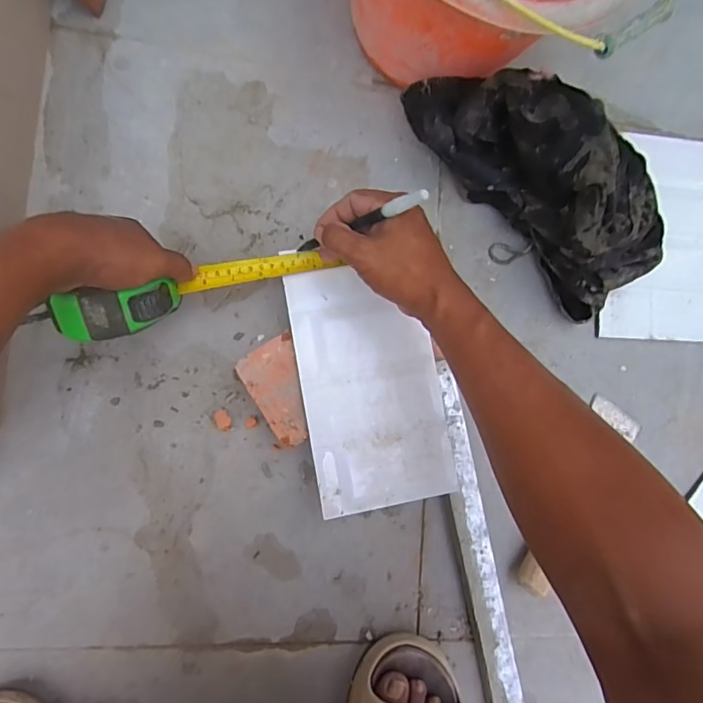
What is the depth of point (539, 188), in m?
0.423
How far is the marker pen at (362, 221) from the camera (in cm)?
38.5
